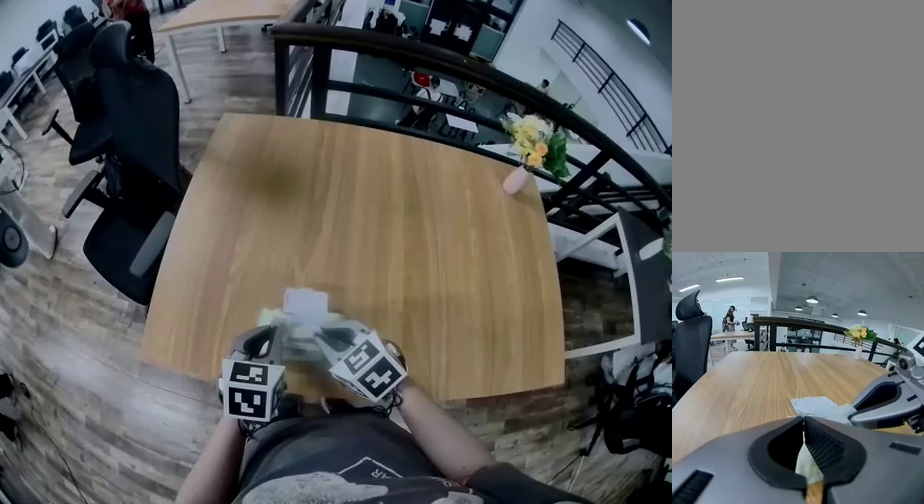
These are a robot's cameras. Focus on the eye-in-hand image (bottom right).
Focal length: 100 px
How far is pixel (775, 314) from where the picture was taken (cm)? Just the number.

557

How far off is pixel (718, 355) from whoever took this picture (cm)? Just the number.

284

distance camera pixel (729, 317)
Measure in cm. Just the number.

248

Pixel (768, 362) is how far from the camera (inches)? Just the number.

20

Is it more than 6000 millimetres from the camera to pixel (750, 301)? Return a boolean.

false

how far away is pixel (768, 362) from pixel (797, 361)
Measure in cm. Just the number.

16

